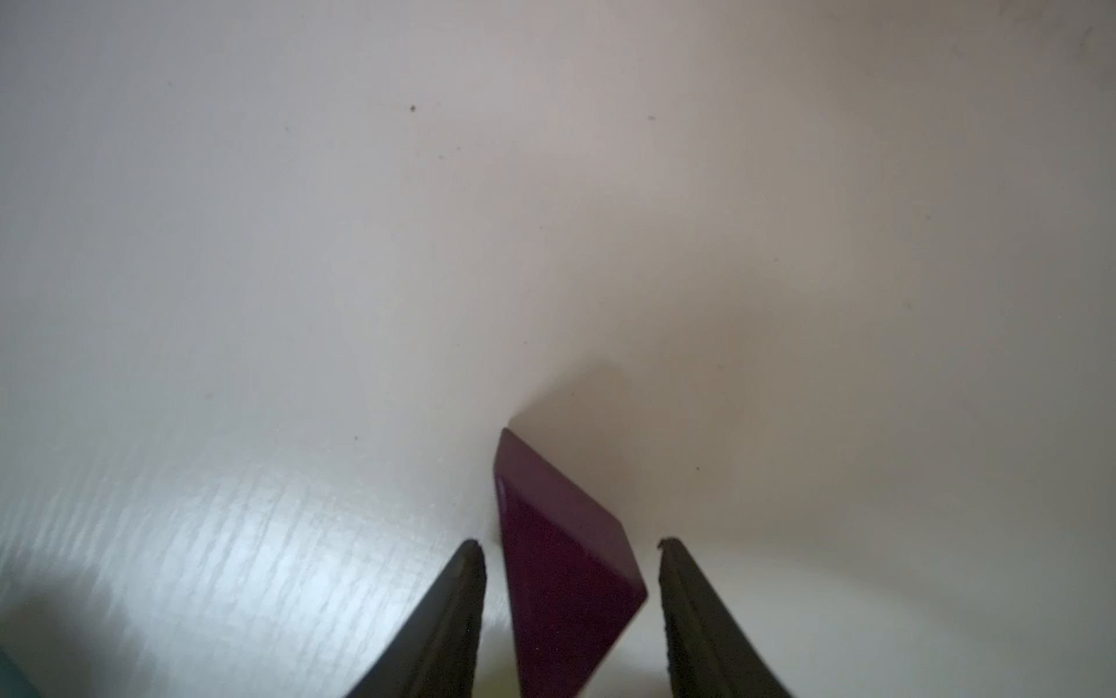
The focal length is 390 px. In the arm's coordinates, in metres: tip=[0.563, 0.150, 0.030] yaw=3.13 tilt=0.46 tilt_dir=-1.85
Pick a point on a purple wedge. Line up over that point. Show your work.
Purple wedge: at (561, 573)
Going straight down, the gripper lands at: (567, 566)
Offset right in the image ≈ -0.004 m
Offset up in the image ≈ 0.009 m
Image right, in the arm's axes = (cos(yaw), sin(yaw)) = (cos(3.13), sin(3.13)) = (-1.000, 0.012)
Image up, in the arm's axes = (-sin(yaw), cos(yaw)) = (-0.012, -1.000)
Move = offset right × image right + offset up × image up = -0.004 × (-1.000, 0.012) + 0.009 × (-0.012, -1.000) = (0.004, -0.009) m
Target = tip + move = (0.563, 0.150) + (0.004, -0.009) = (0.567, 0.141) m
Length of the move = √(0.004² + (-0.009)²) = 0.010 m
Lined up already (within 0.02 m)? 0.010 < 0.02, so yes
